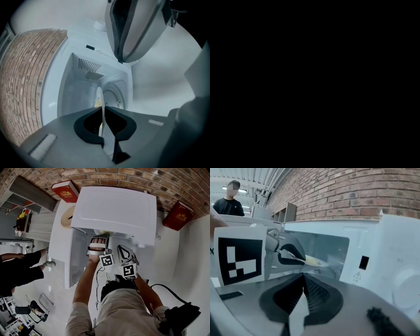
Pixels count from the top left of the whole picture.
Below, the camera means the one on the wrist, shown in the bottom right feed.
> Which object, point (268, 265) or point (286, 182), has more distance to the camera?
That's point (286, 182).
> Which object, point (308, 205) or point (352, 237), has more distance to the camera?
That's point (308, 205).
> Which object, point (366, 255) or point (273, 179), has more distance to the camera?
That's point (273, 179).
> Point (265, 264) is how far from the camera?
Its depth is about 107 mm.
